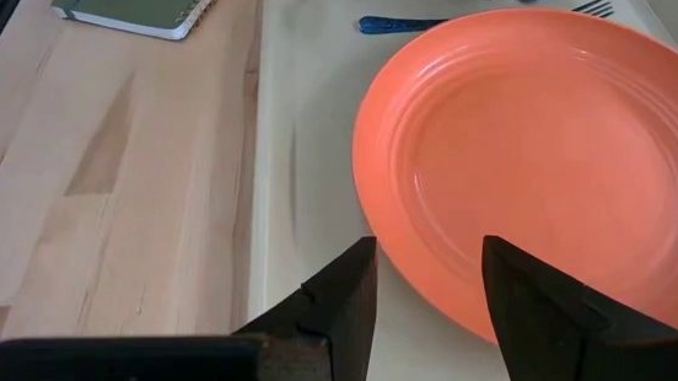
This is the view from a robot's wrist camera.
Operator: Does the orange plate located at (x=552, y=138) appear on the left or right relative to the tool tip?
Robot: right
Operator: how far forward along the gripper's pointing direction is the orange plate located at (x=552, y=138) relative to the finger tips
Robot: 17 cm
